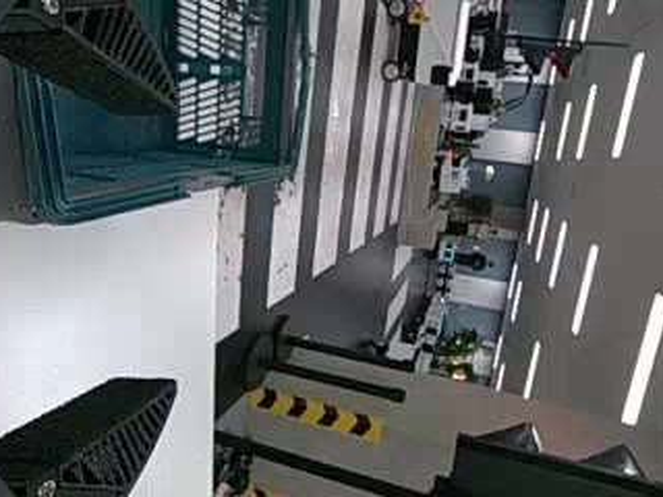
Give the range difference of the surface at column 454, row 235 relative to the surface at column 257, row 334. Report lengths in meters. Just the number.
=> 10.2
How far does the camera sit from the surface at column 309, row 309? Report lengths in meters. Just the number.
=> 3.5
If I'm looking through this camera, how far away is the surface at column 525, row 156? Report lengths in meters. Just the number.
=> 12.2
How far does the surface at column 525, row 156 sit from the surface at column 454, row 235? Report lengths in meters. Just the number.
=> 2.9
Quick one: the surface at column 417, row 324 nearer the lens than the surface at column 622, row 48? (yes/no)
=> No
camera to the surface at column 467, row 272 distance pls
Report lengths in meters. Just the number.
=> 13.2
How far is the surface at column 257, row 334 away from the surface at column 622, row 48? Report lengths in meters. Just the number.
=> 6.6
